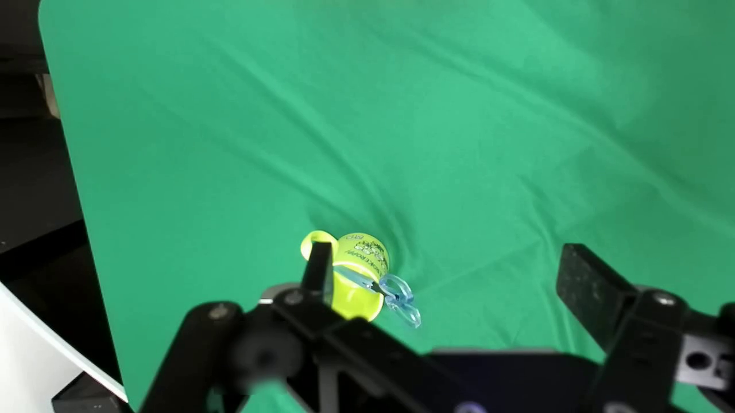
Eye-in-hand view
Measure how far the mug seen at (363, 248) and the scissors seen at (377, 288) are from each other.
About 6.1 cm apart.
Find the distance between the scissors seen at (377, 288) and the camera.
Roughly 48.2 cm from the viewpoint.
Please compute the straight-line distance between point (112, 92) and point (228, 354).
The distance is about 58.3 cm.
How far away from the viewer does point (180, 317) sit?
Depth: 65.3 cm.
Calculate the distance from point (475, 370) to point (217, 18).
I'd say 53.7 cm.
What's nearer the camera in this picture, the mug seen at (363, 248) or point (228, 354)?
That would be point (228, 354).
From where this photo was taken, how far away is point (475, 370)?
About 9.0 cm from the camera.
